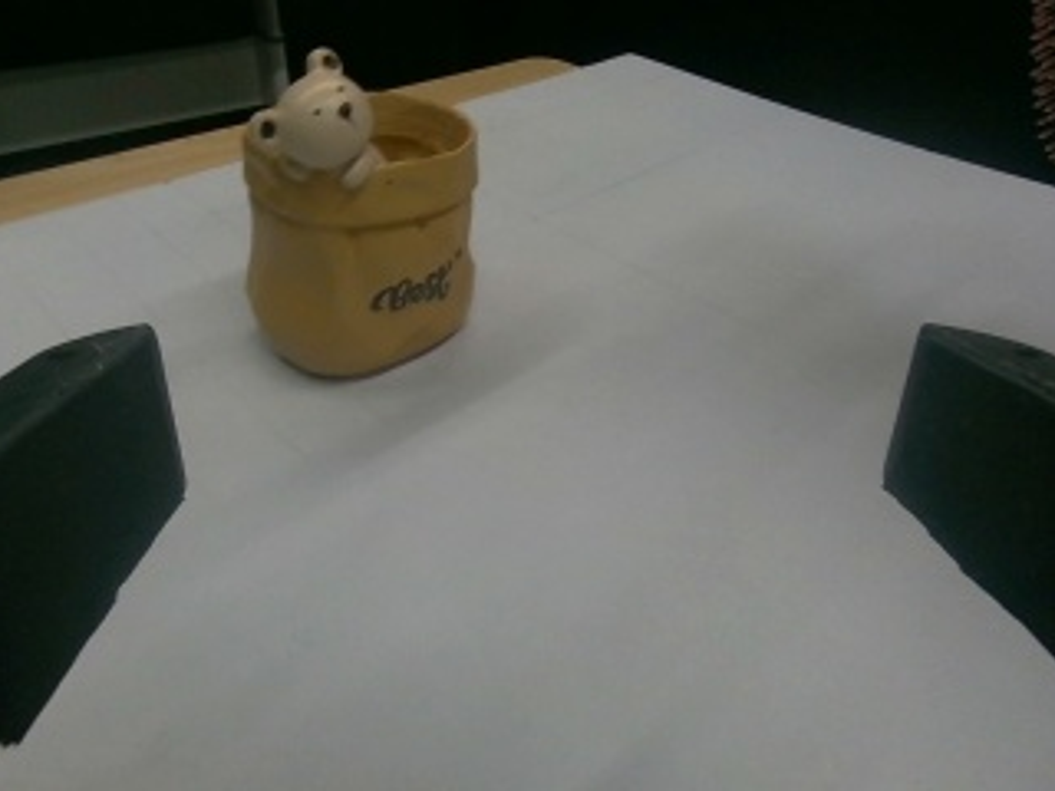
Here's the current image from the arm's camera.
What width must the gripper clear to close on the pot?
Probably around 7.2cm.

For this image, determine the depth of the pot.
The camera is 22.4cm from the pot.

